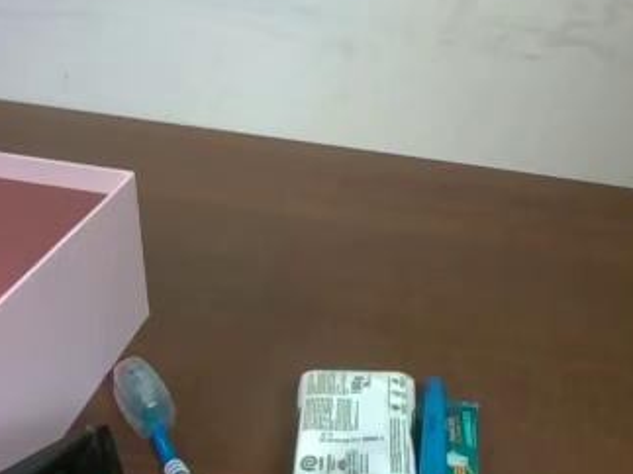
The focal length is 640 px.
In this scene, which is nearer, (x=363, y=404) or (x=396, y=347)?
(x=363, y=404)

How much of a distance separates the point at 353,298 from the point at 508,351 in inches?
4.10

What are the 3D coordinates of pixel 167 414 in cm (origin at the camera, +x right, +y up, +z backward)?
(-6.8, -8.3, -31.5)

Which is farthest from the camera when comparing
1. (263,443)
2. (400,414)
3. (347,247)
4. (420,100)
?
(420,100)

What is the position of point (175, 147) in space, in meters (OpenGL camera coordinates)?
(-0.123, 0.081, -0.603)

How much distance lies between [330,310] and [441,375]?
8.4 centimetres

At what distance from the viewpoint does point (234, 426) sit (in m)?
0.321

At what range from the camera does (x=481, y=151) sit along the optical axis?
1.986 feet

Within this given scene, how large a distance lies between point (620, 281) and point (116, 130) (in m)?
0.466

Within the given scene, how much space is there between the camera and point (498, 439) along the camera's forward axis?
0.314 meters

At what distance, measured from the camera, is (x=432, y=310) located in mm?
406

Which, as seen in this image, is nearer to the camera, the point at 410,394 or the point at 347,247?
the point at 410,394

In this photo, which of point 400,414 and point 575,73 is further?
point 575,73

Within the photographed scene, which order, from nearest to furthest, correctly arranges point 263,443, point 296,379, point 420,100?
point 263,443 → point 296,379 → point 420,100

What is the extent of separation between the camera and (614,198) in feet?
1.855

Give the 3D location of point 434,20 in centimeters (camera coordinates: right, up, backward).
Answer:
(10.5, 19.2, -55.2)

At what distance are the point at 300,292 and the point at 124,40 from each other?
0.343 metres

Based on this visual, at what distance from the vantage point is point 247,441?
312 mm

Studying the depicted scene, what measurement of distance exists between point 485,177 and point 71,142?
1.219ft

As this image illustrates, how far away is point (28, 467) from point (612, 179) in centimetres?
61.1

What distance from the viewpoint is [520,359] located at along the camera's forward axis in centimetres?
36.8

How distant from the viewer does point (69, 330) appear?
0.304 metres

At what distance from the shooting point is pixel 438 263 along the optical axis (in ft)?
1.496
